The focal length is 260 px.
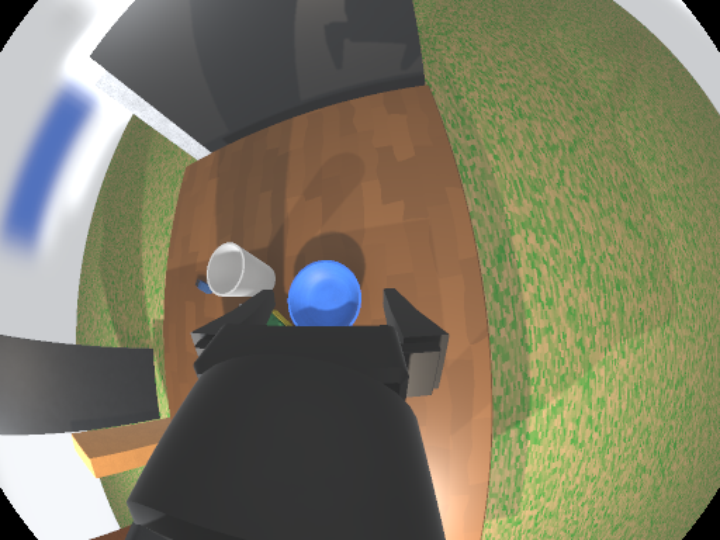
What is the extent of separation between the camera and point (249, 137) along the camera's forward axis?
0.45 m

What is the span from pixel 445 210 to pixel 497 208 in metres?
0.90

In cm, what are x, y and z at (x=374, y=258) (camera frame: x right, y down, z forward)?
(1.9, -1.5, 32.8)

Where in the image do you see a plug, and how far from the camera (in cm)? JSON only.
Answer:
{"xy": [203, 286], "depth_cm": 39.1}

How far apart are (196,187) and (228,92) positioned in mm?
224

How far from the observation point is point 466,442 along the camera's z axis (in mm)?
248

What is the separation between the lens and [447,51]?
1.32 meters

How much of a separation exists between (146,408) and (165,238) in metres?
1.30

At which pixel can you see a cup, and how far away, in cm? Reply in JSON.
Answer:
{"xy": [231, 270], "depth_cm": 33.4}

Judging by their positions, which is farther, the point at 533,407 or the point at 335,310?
the point at 533,407

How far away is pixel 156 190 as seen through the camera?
1858 millimetres

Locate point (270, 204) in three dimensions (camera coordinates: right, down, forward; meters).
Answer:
(-0.143, -0.105, 0.393)

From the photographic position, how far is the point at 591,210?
2.941 feet

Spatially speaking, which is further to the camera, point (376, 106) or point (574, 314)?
point (574, 314)

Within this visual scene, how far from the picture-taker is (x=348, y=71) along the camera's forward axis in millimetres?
426

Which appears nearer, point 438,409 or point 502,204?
point 438,409

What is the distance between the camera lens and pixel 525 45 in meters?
1.17

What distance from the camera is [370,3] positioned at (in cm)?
27.4

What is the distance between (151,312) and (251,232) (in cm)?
185.7

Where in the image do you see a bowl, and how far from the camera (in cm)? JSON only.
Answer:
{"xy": [324, 296], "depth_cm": 33.1}
